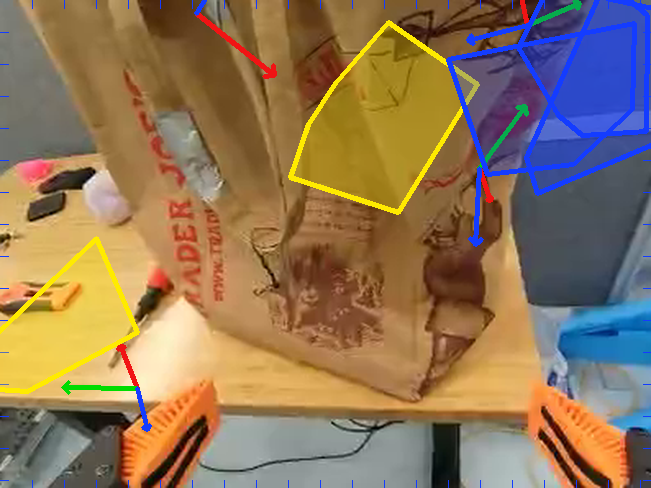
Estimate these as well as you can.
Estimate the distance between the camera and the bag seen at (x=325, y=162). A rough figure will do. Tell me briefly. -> Around 28 centimetres.
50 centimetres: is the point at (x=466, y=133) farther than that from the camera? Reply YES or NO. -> NO
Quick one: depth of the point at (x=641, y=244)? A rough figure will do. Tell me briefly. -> Maybe 85 centimetres.
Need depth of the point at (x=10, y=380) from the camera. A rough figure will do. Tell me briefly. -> About 45 centimetres from the camera.
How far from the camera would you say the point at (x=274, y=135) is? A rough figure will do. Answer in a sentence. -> It's 24 centimetres away.
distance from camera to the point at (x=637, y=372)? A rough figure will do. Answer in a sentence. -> It's 91 centimetres away.
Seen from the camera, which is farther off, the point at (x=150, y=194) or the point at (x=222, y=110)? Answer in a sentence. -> The point at (x=150, y=194) sits farther back.
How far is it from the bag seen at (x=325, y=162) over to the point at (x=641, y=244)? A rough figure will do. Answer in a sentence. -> It comes to 94 centimetres.
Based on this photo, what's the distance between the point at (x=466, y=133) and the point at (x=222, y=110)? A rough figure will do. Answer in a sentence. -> It comes to 17 centimetres.
